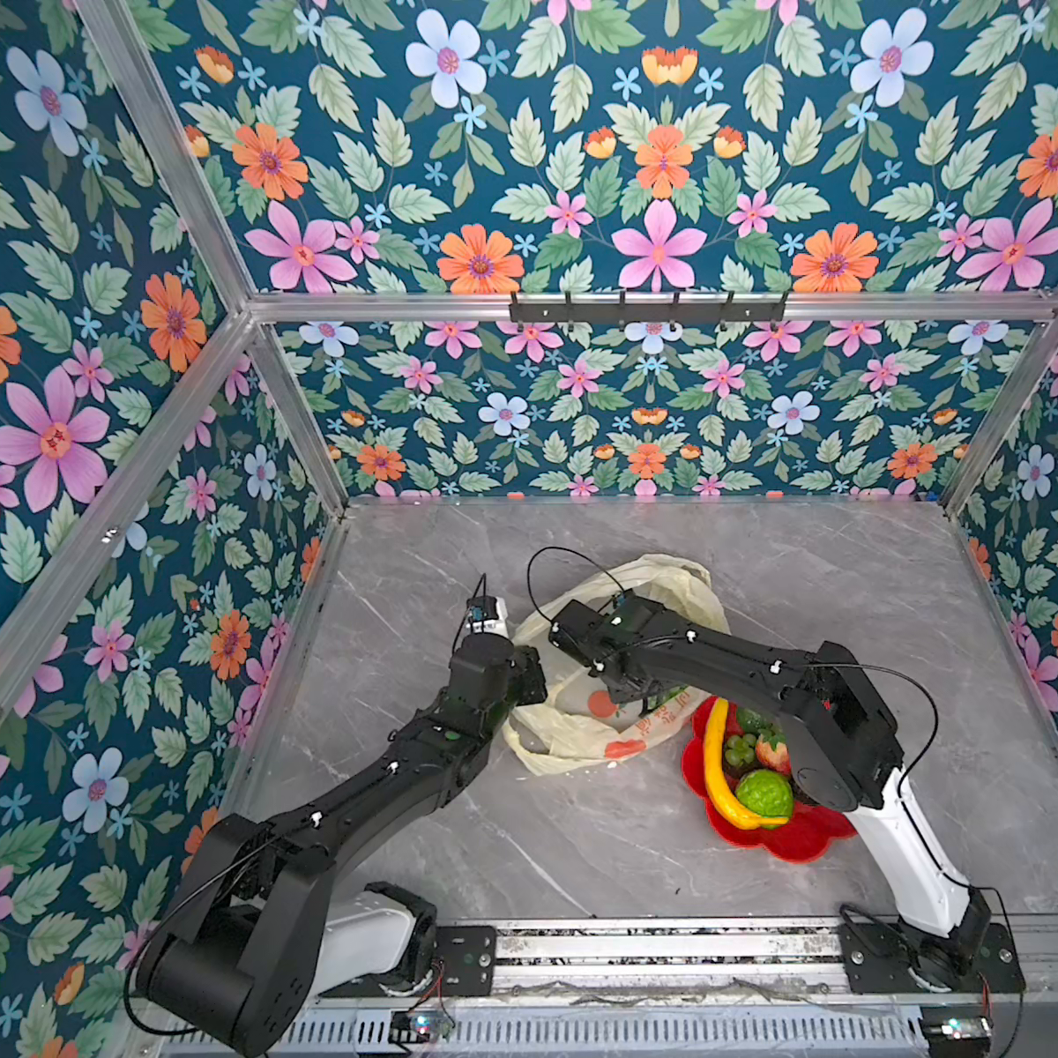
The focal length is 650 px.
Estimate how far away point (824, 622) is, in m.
1.061
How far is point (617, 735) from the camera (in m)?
0.869
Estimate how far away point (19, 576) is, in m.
0.620
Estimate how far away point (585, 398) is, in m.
1.096
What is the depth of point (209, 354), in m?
0.864
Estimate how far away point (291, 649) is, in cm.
107.8
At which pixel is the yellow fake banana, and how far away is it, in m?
(729, 801), 0.819 m
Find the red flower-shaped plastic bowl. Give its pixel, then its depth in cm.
(811, 830), 82.7 cm
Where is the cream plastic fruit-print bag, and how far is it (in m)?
(577, 727), 0.880 m
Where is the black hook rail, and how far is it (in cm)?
(622, 313), 93.9 cm
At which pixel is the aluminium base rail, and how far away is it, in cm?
(718, 955), 76.8 cm
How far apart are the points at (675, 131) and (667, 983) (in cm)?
101.0
